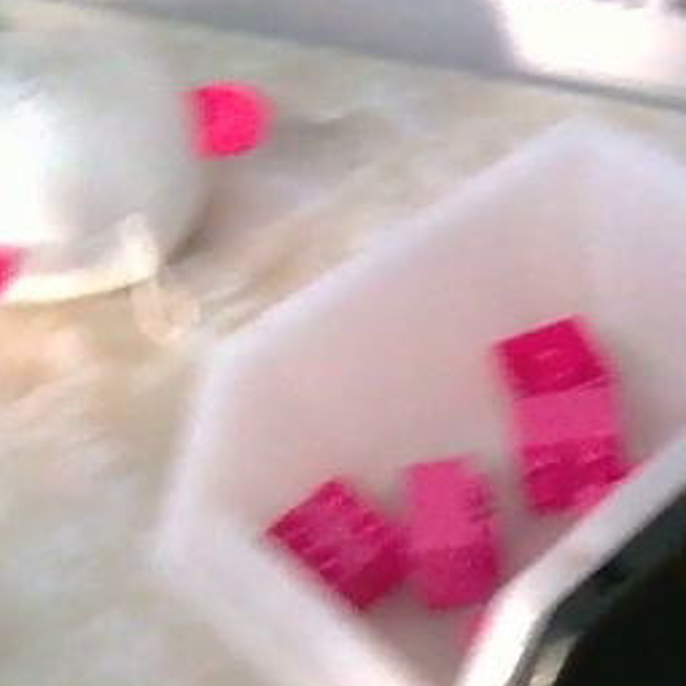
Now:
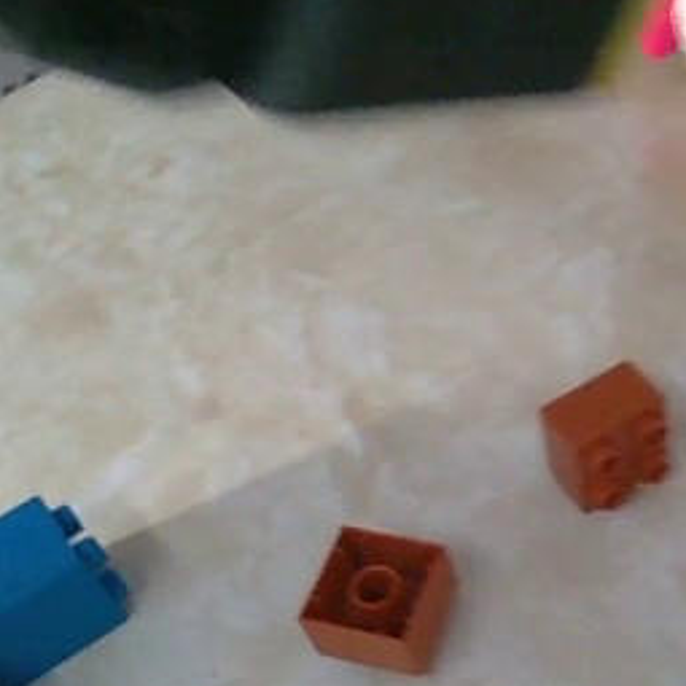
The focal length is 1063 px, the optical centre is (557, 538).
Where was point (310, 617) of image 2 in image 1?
out of view
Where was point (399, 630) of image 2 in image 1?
out of view
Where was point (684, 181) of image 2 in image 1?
out of view
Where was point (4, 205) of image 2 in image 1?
out of view
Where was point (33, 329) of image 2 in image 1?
out of view
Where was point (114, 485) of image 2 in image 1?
out of view
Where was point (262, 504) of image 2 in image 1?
out of view
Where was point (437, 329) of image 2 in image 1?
out of view
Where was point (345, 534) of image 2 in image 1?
out of view
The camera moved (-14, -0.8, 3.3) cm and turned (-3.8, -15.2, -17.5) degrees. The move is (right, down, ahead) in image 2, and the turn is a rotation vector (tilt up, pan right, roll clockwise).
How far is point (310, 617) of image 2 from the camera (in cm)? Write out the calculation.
Same point in image 1: out of view, so can't triangulate
Estimated depth: about 28.0 cm
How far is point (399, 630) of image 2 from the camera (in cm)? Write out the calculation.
Same point in image 1: out of view, so can't triangulate
Estimated depth: about 28.7 cm
